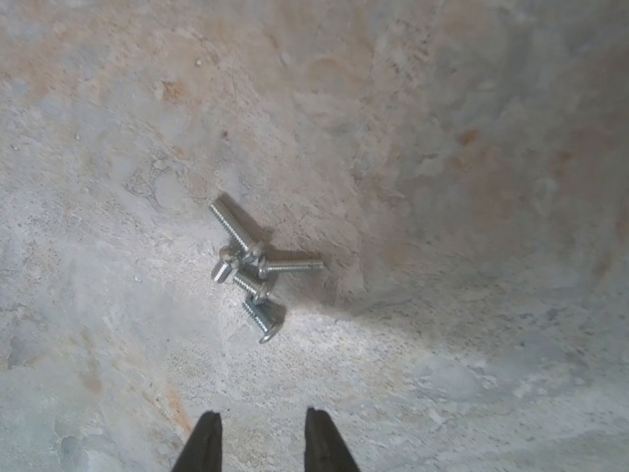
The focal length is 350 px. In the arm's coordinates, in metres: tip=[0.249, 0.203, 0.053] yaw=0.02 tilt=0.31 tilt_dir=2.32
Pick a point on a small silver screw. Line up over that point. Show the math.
Small silver screw: at (290, 263)
Going straight down, the gripper lands at: (289, 338)
Offset right in the picture: about 0.001 m
Offset up in the picture: about 0.029 m
Picture right, in the arm's axes = (cos(yaw), sin(yaw)) = (cos(0.02), sin(0.02)) = (1.000, 0.020)
Picture up, in the arm's axes = (-sin(yaw), cos(yaw)) = (-0.020, 1.000)
Move = offset right * picture right + offset up * picture up = 0.001 * (1.000, 0.020) + 0.029 * (-0.020, 1.000) = (0.000, 0.029) m
Goal = tip + move = (0.249, 0.203) + (0.000, 0.029) = (0.249, 0.232) m
Distance to move = sqrt(0.000^2 + 0.029^2) = 0.029 m
Already lined up (within 0.02 m)? 0.029 >= 0.02, so no
